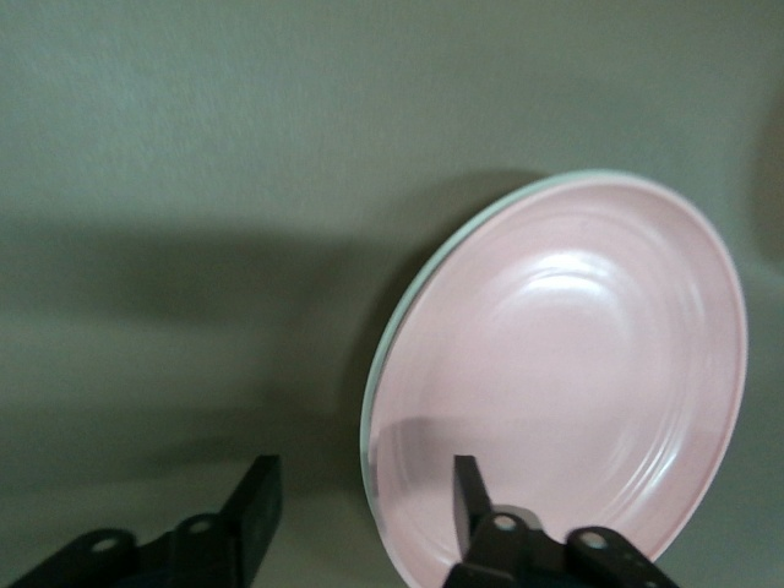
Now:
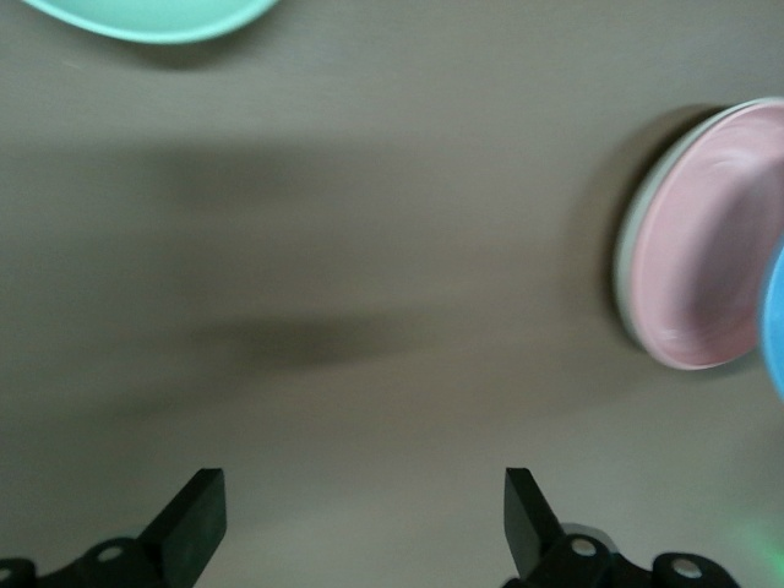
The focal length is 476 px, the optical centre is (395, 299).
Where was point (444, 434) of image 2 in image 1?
out of view
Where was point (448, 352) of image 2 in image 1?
out of view
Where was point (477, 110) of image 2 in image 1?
[44, 67]
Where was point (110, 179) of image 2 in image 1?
out of view
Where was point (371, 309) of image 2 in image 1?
out of view
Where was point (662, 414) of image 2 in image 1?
out of view
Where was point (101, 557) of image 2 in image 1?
on the gripper
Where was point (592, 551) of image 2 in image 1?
on the gripper
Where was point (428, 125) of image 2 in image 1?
out of view
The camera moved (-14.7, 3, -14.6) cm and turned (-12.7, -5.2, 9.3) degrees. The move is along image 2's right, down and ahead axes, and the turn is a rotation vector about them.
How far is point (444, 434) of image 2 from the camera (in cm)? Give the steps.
In image 1: out of view, so can't triangulate
Estimated depth ≈ 35.4 cm
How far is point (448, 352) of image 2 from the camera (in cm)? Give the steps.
In image 1: out of view, so can't triangulate
Estimated depth ≈ 32.9 cm
